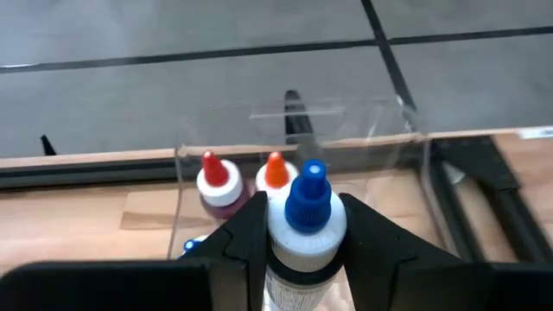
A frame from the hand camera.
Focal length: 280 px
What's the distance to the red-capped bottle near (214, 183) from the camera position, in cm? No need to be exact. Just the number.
17
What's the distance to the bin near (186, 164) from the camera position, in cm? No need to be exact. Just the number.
29
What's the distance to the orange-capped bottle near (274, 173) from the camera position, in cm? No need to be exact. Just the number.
16
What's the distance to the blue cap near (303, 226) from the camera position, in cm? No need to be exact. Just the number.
9
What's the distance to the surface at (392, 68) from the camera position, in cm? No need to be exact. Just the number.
167
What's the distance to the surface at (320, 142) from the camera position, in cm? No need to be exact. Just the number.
28
